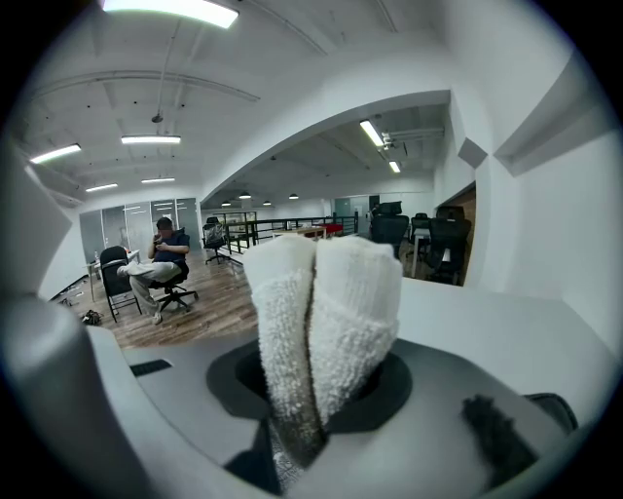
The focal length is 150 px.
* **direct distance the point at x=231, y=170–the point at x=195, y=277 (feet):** 8.5
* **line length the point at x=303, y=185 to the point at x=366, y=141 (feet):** 9.0
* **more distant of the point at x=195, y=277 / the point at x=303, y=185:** point at x=303, y=185
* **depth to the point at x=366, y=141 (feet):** 12.4
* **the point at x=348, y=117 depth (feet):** 4.2
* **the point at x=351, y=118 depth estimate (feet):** 4.2
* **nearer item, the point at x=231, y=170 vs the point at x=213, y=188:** point at x=231, y=170
